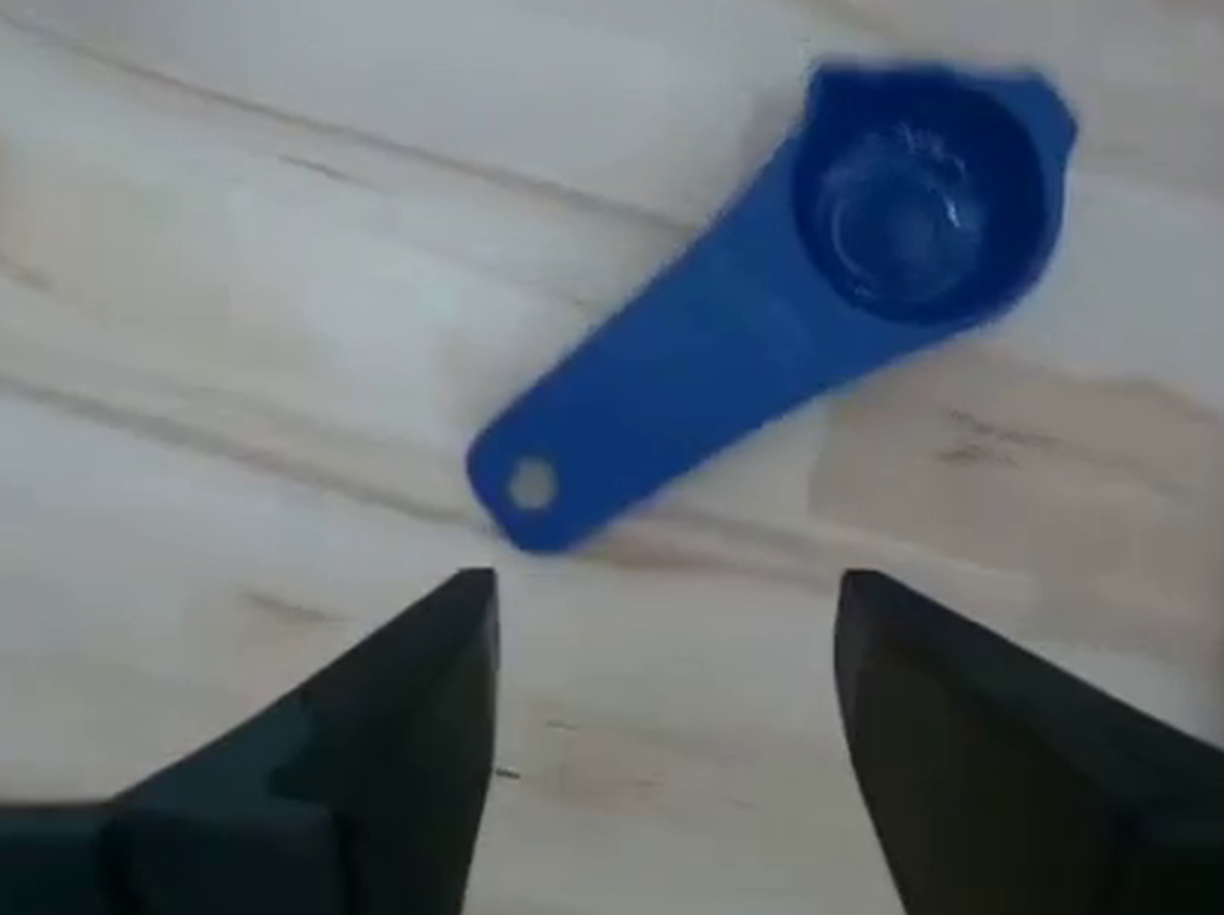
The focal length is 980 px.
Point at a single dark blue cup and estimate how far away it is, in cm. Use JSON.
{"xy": [814, 291], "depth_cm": 18.4}
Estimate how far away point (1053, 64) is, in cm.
21.4
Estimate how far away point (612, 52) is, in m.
0.210
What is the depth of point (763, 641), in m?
0.203
